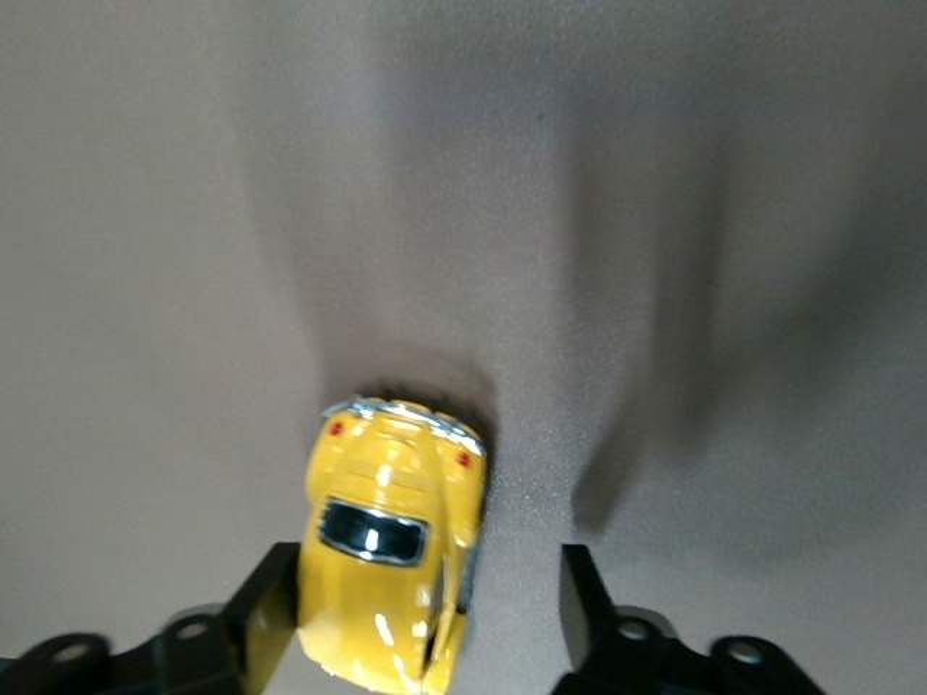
Input: In which direction and by how much should the end effector translate sideways to align with the car seen at x=397, y=466?
Output: 0.006m left
Input: From what the wrist cam shows, up or down to be dead-on the car seen at x=397, y=466?
Output: Up
